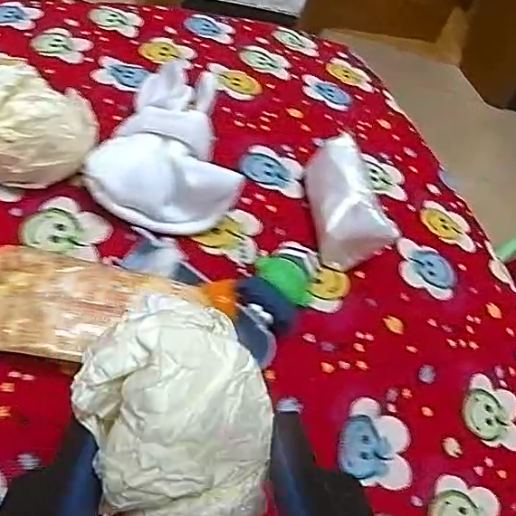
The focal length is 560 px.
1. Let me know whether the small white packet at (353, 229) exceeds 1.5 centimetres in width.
Yes
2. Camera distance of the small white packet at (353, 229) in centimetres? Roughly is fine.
25 centimetres
